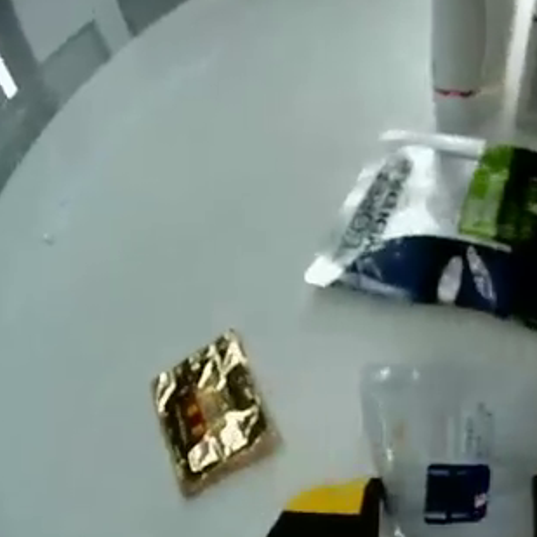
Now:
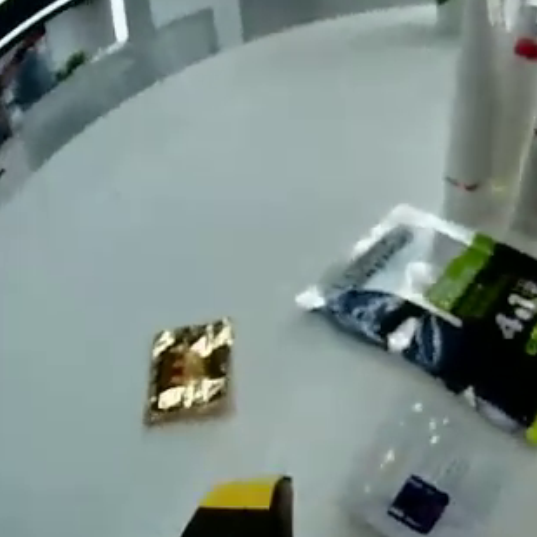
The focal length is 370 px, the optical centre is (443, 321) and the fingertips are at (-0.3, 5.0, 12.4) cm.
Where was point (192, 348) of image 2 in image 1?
[201, 384]
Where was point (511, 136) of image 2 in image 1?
[498, 32]
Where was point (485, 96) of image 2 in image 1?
out of view
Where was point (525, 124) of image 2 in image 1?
[509, 17]
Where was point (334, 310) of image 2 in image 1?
[356, 275]
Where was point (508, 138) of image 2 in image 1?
[495, 34]
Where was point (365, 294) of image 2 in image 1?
[388, 244]
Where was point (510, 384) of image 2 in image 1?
out of view
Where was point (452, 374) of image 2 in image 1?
[520, 310]
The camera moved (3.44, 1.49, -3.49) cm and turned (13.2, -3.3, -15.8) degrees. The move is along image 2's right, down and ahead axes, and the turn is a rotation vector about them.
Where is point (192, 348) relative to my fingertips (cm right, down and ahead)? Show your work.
Same point in image 1: (201, 384)
Lens distortion: too large to triangulate
Depth: about 18.5 cm
Right of the camera: about -15.2 cm
Down from the camera: about 1.7 cm
From the fingertips = (right, down, depth) - fingertips = (-15.2, 1.7, 18.5) - (-0.3, 5.0, 12.4) = (-14.9, -3.3, 6.1) cm
Between the fingers? no
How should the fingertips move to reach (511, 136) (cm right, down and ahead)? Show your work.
Same point in image 1: (498, 32)
Lens distortion: too large to triangulate
Depth: about 22.7 cm
Right of the camera: about 4.6 cm
Down from the camera: about -12.6 cm
From the fingertips = (right, down, depth) - fingertips = (4.6, -12.6, 22.7) - (-0.3, 5.0, 12.4) = (4.9, -17.6, 10.3) cm
Between the fingers? no
